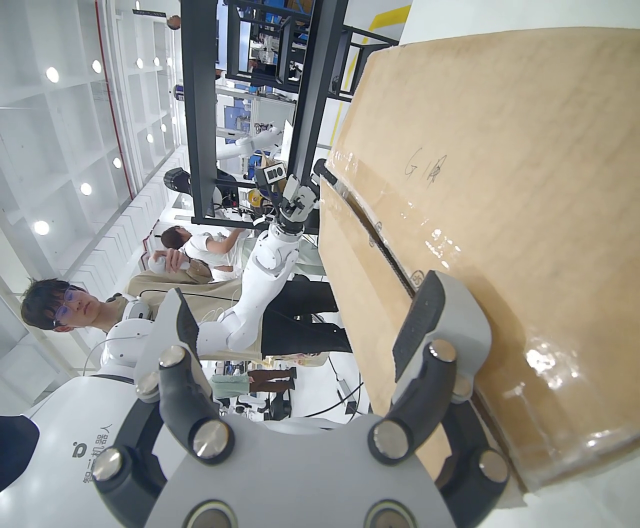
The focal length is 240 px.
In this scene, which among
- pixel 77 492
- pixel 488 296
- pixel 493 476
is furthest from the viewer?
pixel 77 492

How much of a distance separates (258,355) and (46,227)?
4999mm

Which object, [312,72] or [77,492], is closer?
[77,492]

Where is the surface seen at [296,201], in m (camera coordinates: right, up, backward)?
(-0.032, 0.125, -0.469)

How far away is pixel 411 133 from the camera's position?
0.152 meters

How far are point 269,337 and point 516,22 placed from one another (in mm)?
983

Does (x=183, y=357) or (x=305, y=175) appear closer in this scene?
(x=183, y=357)

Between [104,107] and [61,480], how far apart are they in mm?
6666

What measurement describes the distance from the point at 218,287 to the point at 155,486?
0.916m

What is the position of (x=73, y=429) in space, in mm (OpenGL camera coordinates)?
(-345, -232, -333)

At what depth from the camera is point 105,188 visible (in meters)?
4.844

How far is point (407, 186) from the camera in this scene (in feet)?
0.501

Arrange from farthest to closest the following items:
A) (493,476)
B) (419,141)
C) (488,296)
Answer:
1. (419,141)
2. (488,296)
3. (493,476)

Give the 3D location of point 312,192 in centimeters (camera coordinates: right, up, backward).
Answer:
(0.0, 15.3, -50.5)

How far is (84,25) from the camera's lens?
371.4 centimetres

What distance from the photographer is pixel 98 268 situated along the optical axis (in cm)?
411.6

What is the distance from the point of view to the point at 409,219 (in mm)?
146

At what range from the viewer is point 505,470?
6.1cm

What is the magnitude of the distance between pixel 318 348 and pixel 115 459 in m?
1.011

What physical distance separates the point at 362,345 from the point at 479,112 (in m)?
0.177

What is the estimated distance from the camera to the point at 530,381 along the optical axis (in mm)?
74

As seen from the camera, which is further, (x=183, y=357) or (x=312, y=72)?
(x=312, y=72)

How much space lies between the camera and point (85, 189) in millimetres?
4373
